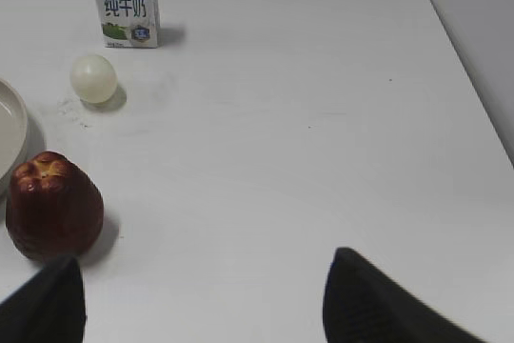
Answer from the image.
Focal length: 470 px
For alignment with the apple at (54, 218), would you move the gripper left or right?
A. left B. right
A
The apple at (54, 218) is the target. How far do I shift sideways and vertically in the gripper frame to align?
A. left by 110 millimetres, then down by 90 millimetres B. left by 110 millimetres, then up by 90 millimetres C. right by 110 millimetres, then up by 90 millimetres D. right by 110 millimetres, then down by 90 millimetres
A
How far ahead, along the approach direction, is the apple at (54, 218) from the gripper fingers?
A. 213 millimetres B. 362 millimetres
A
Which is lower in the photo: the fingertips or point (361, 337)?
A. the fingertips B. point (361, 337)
B
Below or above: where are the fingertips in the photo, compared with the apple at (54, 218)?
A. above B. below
B
